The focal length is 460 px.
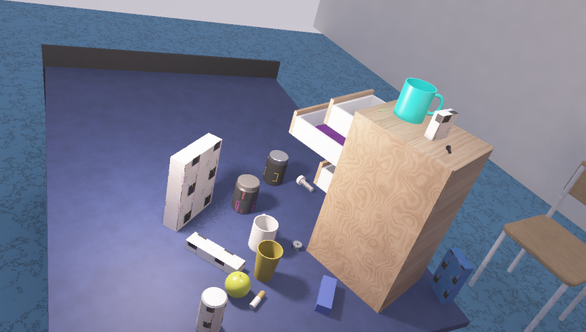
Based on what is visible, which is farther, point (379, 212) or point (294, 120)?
point (294, 120)

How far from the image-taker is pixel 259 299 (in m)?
1.32

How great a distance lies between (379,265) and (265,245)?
13.60 inches

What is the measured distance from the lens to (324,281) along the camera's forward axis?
1413 millimetres

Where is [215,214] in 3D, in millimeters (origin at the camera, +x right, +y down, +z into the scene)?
(-268, 167, 1596)

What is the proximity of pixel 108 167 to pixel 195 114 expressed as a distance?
0.57m

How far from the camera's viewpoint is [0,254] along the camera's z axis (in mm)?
2109

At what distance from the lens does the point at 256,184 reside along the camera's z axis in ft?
5.21

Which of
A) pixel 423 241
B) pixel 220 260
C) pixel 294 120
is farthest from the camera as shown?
pixel 294 120

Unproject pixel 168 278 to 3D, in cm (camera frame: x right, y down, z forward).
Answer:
(-35.8, 32.3, 132.0)

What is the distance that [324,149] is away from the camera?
1.42 meters

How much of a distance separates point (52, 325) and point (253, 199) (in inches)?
28.02

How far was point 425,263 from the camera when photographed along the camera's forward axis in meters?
1.49

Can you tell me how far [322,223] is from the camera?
1469 mm

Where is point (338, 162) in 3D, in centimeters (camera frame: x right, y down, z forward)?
(13.4, -0.9, 135.8)

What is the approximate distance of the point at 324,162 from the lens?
1450 mm

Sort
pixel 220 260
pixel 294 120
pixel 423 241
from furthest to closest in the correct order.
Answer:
pixel 294 120
pixel 220 260
pixel 423 241

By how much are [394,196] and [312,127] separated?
13.63 inches

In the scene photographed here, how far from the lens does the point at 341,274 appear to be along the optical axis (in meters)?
1.47

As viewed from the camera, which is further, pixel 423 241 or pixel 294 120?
pixel 294 120

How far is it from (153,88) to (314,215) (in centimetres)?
107.2

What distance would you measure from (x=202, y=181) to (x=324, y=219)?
0.41m
